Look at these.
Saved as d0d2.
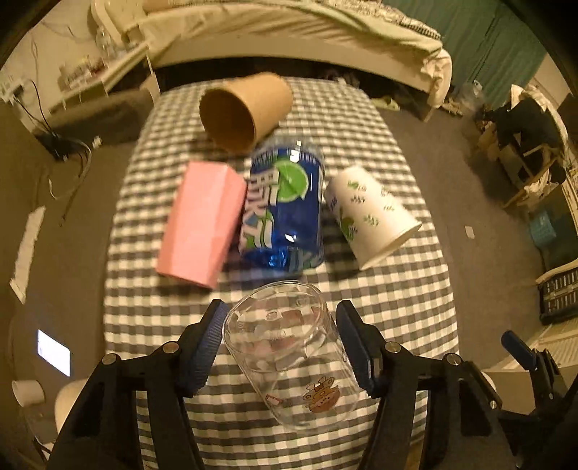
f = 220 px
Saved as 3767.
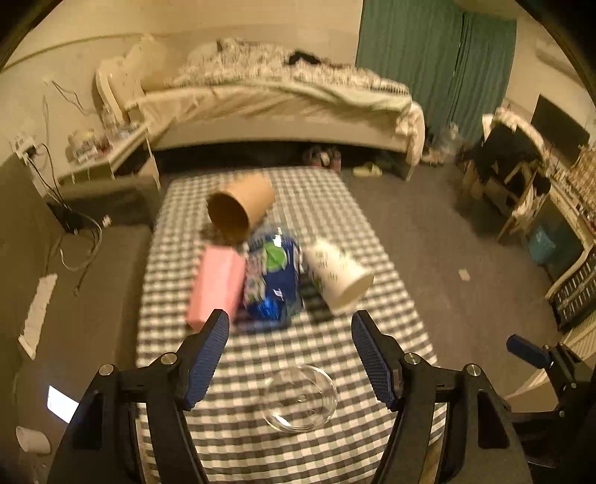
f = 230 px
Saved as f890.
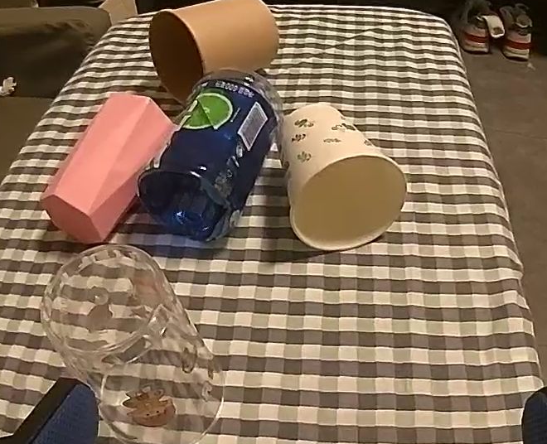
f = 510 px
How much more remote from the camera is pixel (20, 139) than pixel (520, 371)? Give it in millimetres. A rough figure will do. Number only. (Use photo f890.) 528
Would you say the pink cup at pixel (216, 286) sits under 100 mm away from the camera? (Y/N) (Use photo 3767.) N
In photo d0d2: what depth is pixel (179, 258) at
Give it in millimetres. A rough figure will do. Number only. 150
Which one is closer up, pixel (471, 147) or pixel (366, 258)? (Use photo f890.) pixel (366, 258)
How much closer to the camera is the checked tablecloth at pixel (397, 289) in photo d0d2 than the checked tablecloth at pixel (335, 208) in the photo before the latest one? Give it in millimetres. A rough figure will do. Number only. 229
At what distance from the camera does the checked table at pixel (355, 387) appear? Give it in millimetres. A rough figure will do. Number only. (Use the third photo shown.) 258
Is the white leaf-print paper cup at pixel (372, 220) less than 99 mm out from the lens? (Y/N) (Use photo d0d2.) N
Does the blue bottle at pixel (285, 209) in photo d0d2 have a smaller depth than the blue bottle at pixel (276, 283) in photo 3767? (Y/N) Y
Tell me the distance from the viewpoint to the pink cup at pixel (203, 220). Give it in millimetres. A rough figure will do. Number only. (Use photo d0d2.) 160
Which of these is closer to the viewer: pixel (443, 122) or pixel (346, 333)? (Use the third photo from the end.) pixel (346, 333)
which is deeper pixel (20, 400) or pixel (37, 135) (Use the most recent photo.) pixel (37, 135)
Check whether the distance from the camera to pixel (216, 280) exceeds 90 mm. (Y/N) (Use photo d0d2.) Y
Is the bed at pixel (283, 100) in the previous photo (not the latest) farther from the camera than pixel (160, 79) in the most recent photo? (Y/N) Y
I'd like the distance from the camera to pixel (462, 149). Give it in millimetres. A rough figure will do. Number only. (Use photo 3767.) 1872
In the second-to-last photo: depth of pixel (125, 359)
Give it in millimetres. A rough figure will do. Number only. 433
